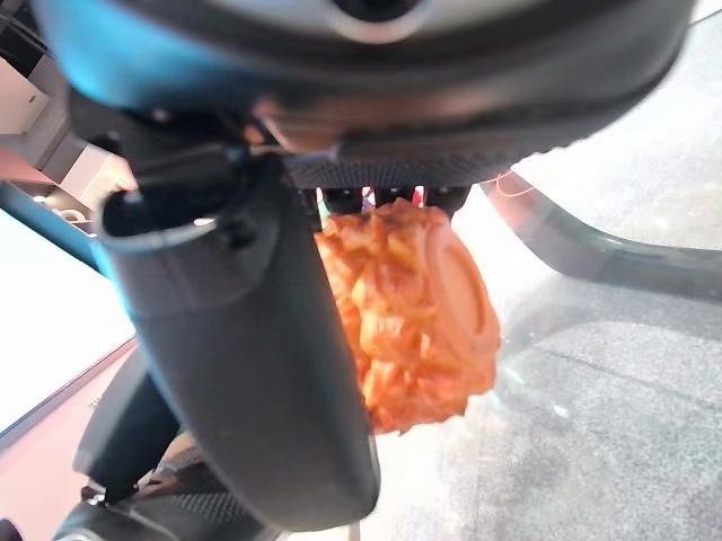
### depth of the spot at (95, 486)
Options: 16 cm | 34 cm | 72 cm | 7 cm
16 cm

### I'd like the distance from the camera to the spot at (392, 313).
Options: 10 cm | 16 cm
10 cm

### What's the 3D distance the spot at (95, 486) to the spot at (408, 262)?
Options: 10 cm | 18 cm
18 cm

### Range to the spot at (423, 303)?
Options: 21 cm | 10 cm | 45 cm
10 cm

